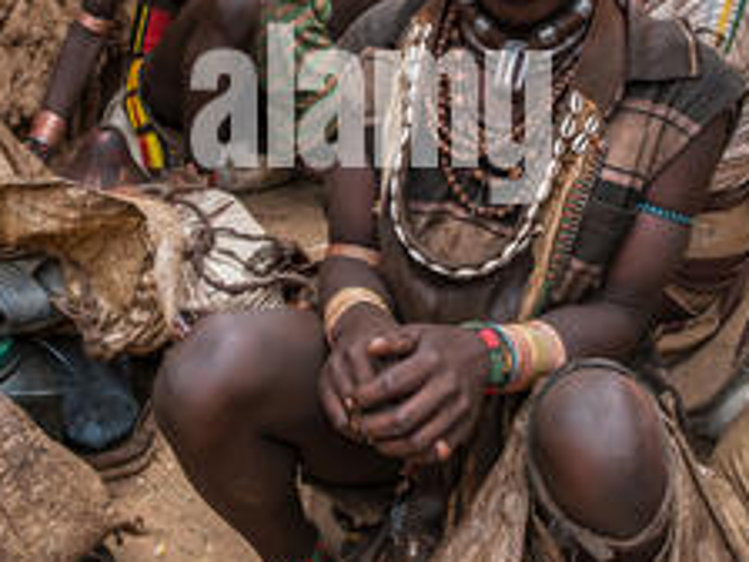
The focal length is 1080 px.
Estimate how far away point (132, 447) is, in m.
2.148
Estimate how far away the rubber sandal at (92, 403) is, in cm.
216.6
